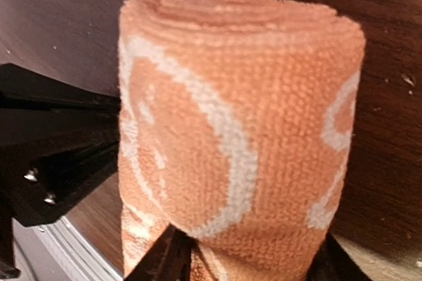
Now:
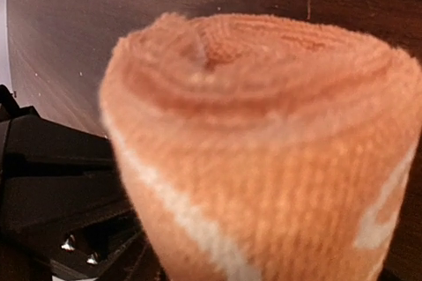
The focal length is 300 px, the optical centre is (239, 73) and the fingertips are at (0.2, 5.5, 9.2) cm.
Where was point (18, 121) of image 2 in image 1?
out of view
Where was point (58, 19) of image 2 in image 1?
out of view
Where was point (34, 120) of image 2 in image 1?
[13, 68]
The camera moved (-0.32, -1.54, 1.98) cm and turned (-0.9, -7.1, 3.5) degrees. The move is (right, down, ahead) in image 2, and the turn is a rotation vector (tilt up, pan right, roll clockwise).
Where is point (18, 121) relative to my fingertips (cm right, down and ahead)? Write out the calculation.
Same point in image 1: out of view, so can't triangulate
Estimated depth ≈ 9.1 cm
Right of the camera ≈ -8.4 cm
Down from the camera ≈ 1.8 cm
From the fingertips = (right, down, depth) - fingertips = (-8.4, 1.8, 9.1) - (0.2, 5.5, 9.2) = (-8.6, -3.7, -0.1) cm
Between the fingers? no
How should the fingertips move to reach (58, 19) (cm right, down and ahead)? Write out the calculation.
Same point in image 1: out of view, so can't triangulate
Estimated depth ≈ 20.9 cm
Right of the camera ≈ -14.7 cm
Down from the camera ≈ -4.4 cm
From the fingertips = (right, down, depth) - fingertips = (-14.7, -4.4, 20.9) - (0.2, 5.5, 9.2) = (-14.9, -9.9, 11.7) cm
Between the fingers? no
